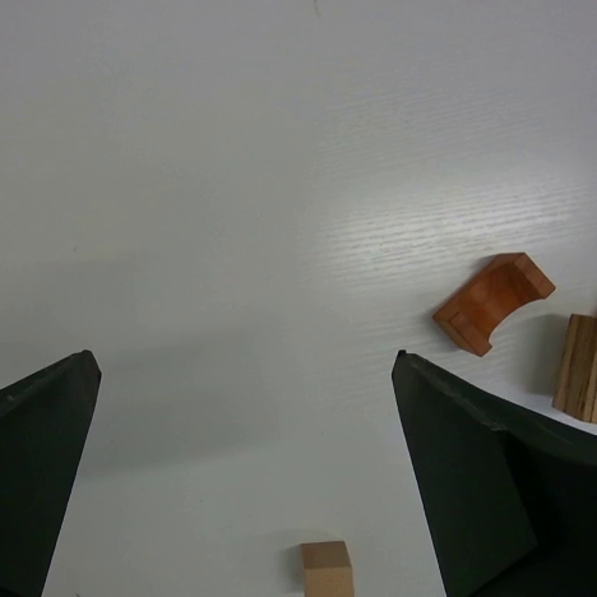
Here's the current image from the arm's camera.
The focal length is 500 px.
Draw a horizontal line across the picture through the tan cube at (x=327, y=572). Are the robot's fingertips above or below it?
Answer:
Above
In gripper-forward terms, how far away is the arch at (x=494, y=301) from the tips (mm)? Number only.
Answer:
110
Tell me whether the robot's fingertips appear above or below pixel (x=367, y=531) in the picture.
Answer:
Above
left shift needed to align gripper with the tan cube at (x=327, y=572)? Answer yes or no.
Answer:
No
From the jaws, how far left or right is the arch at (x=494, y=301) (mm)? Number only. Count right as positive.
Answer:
145
